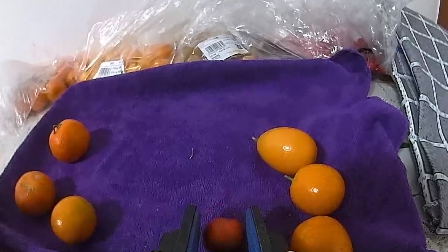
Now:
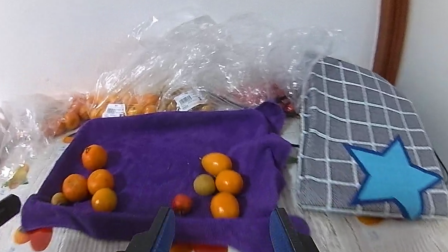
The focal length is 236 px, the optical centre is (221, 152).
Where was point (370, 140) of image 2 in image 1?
out of view
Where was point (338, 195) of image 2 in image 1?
out of view
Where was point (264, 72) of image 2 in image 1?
[337, 7]
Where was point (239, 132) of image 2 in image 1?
[311, 94]
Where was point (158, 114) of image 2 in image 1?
[173, 66]
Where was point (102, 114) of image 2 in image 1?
[94, 76]
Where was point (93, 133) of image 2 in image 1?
[74, 103]
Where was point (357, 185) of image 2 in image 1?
out of view
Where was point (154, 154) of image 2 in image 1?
[165, 131]
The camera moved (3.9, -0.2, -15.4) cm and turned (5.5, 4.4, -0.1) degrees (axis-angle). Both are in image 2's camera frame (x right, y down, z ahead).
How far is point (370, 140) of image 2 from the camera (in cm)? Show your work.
Match in image 1: out of view, so can't triangulate
Depth by eye: about 31.0 cm
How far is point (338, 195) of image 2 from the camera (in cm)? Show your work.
Match in image 1: out of view, so can't triangulate
Depth by eye: about 24.8 cm
